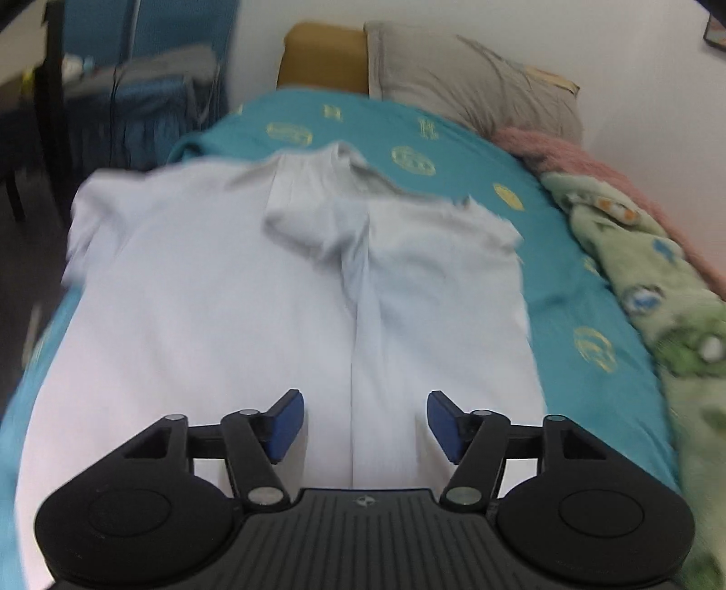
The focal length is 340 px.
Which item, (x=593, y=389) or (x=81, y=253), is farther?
(x=593, y=389)

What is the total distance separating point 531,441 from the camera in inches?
3.46

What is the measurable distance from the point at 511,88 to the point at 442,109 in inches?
9.07

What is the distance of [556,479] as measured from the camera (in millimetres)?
59

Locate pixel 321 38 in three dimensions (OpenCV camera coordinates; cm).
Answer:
(-11.6, -74.5, 67.7)

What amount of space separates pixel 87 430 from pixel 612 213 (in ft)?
2.383

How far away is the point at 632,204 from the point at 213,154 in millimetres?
696

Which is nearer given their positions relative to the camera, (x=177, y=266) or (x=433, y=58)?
(x=177, y=266)

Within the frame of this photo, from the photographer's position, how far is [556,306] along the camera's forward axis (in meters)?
0.348

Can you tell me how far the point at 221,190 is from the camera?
0.254 metres

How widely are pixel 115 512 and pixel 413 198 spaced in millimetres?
333

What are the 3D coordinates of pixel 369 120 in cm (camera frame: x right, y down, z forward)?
(0.9, -36.6, 55.8)

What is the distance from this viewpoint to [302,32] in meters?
0.674

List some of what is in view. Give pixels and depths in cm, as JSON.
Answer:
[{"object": "pale blue-white garment", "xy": [217, 309], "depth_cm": 18.7}, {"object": "teal bed sheet", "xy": [581, 290], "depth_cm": 40.2}]

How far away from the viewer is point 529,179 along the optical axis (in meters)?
0.634

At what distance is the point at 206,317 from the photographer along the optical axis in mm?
182

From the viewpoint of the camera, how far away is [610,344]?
1.132 ft
